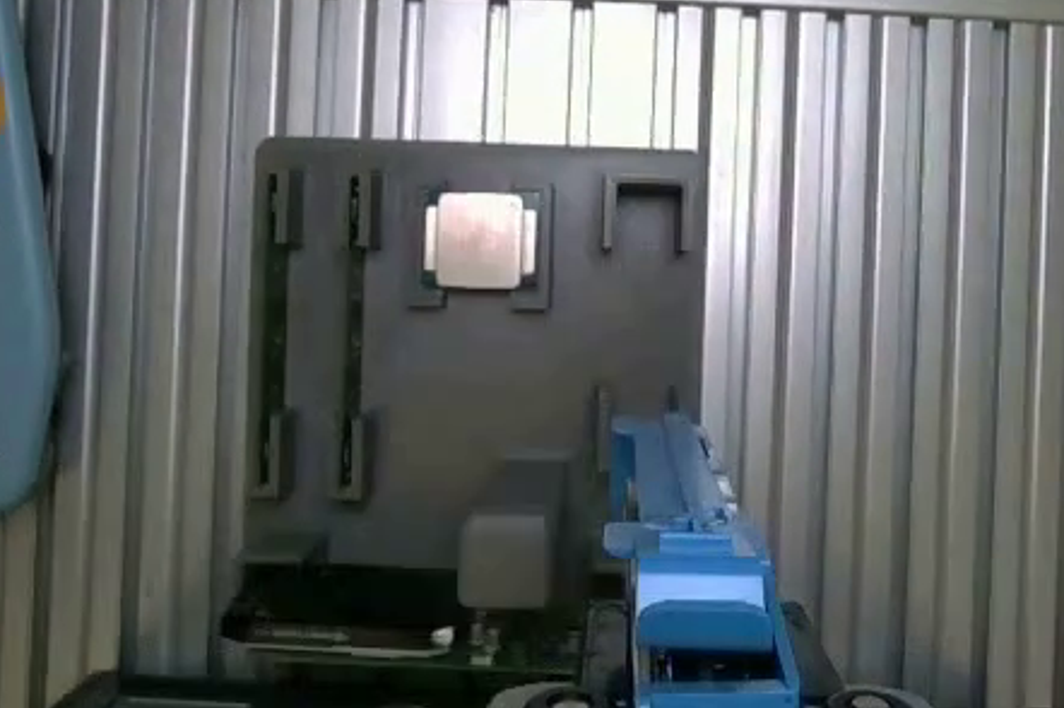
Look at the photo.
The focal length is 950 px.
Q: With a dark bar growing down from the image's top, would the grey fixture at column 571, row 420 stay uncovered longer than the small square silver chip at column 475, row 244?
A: Yes.
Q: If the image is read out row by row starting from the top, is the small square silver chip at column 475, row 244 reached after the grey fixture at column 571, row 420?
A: No.
